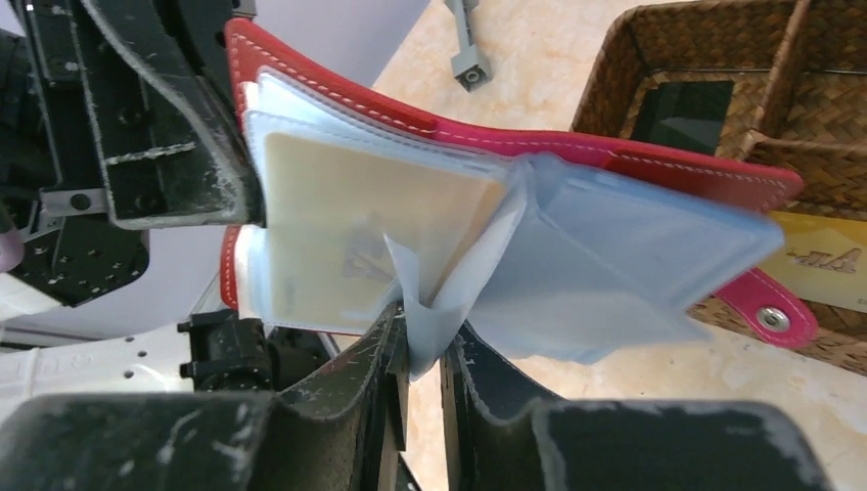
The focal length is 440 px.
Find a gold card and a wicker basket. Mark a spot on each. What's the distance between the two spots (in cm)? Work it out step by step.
Gold card: at (817, 266), depth ≈ 26.9 cm
Wicker basket: at (784, 46), depth ≈ 24.5 cm
Gap in the image plane ≈ 13.1 cm
Depth gap = 26.9 - 24.5 = 2.4 cm
Straight-line distance = √(gap in the image plane² + depth gap²) = √(13.1² + 2.4²) = 13.3 cm
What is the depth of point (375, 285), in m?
0.137
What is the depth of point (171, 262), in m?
0.670
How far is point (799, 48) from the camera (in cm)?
26.9
